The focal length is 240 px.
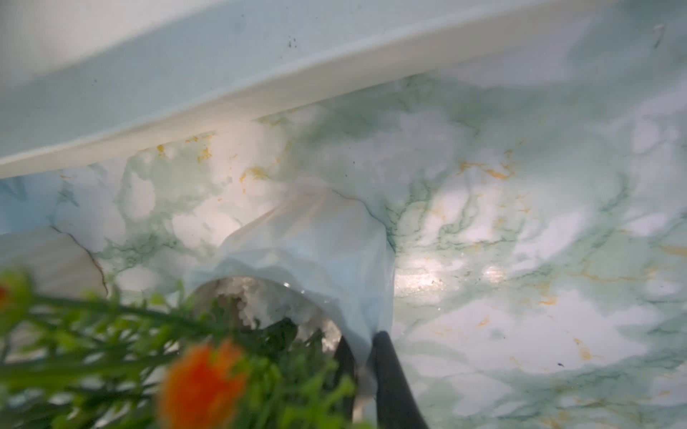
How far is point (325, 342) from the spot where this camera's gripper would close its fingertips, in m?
0.013

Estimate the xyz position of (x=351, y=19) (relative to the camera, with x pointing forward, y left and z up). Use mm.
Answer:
(125, 1, 93)

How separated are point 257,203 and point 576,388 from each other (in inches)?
9.33

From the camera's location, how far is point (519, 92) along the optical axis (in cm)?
12.0

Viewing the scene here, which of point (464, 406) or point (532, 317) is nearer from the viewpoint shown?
point (532, 317)

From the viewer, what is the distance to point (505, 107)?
12.2 centimetres

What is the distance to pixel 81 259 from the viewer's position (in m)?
0.204

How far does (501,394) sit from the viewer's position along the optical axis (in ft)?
0.548

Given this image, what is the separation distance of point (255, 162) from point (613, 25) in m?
0.191

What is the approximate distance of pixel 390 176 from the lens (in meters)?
0.141

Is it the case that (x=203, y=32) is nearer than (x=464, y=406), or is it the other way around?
(x=203, y=32)

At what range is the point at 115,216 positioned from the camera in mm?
185

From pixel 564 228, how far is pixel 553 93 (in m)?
0.067

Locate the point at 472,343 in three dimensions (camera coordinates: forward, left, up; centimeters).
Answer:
(16.0, -7.9, -8.2)

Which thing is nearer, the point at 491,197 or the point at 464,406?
the point at 491,197

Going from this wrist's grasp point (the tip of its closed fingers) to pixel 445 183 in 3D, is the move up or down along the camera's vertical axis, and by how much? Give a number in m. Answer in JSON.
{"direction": "up", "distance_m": 0.065}

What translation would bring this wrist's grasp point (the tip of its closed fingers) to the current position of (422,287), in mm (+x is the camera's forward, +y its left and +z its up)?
(61, -44, 4)

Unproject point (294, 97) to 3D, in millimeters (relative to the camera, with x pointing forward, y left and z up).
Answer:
(138, 34, 61)

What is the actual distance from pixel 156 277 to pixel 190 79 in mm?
148

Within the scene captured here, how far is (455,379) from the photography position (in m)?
0.170

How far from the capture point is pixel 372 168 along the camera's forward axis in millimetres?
142

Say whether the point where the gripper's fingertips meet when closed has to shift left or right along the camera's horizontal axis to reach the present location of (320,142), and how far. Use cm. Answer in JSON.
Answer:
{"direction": "left", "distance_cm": 2.0}

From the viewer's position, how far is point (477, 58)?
119mm

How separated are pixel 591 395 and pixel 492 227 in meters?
0.128

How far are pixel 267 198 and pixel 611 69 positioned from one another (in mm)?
190
